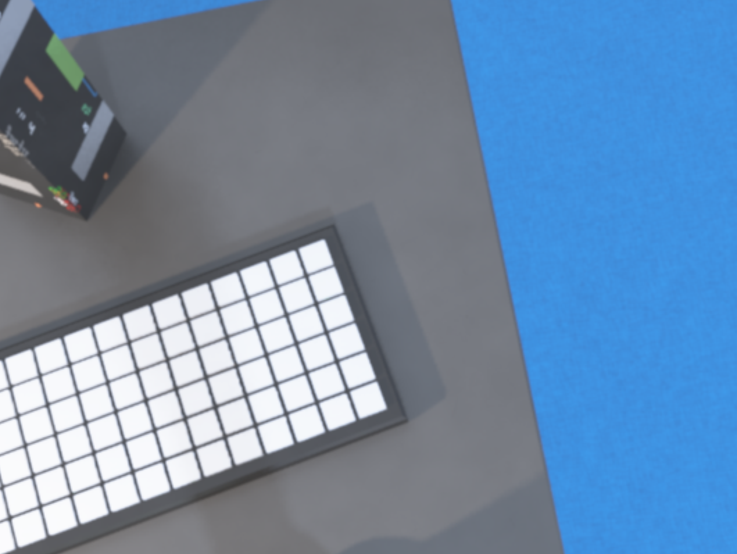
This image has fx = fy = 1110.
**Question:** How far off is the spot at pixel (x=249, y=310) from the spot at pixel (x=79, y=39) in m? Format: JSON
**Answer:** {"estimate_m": 0.239}

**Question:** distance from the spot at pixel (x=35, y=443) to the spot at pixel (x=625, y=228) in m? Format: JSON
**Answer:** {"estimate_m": 1.032}

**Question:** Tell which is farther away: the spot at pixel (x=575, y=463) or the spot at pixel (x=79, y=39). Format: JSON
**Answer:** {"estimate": "spot at pixel (x=575, y=463)"}

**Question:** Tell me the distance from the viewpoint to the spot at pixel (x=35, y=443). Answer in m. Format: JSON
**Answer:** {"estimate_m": 0.658}

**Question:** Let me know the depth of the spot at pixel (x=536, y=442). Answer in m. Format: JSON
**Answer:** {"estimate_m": 0.639}

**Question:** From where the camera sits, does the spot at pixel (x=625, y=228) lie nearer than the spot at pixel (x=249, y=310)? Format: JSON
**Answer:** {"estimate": false}

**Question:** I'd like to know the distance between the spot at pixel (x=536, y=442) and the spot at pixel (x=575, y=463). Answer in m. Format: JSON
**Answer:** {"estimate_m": 0.815}

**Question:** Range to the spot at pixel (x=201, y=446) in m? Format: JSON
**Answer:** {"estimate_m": 0.646}

